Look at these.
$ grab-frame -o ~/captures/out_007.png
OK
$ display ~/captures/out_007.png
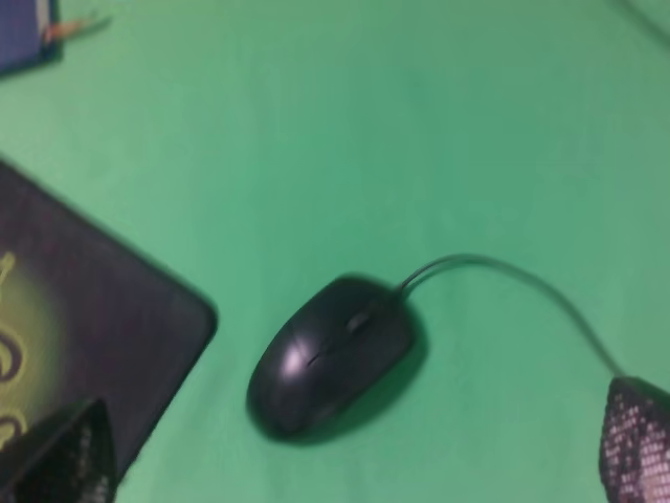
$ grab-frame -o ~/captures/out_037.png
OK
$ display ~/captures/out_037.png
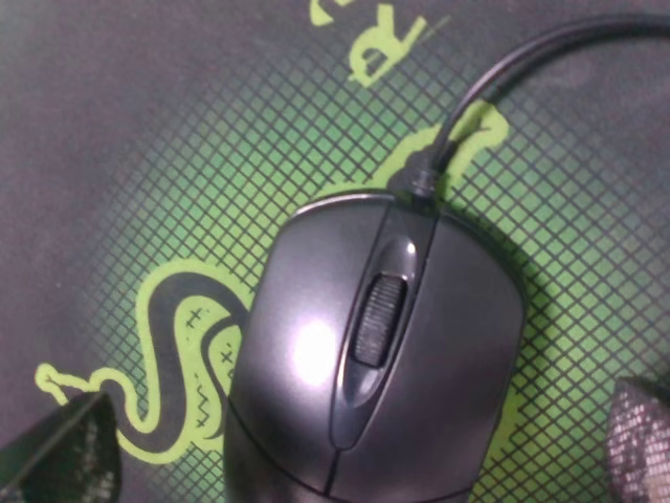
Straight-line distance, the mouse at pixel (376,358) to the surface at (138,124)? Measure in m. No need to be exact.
Roughly 0.09 metres.

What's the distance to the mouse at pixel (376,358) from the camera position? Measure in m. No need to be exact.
Roughly 0.13 metres.

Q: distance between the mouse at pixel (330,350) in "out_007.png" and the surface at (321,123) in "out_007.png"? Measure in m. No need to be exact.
Roughly 0.15 metres.

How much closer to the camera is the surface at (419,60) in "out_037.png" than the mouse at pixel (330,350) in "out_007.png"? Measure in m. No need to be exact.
0.21 metres.

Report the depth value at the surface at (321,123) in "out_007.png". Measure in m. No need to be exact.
Roughly 0.41 metres.

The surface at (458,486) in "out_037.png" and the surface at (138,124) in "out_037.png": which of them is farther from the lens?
The surface at (138,124) in "out_037.png".

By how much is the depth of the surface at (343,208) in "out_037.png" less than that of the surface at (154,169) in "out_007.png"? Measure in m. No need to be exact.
0.30 metres.

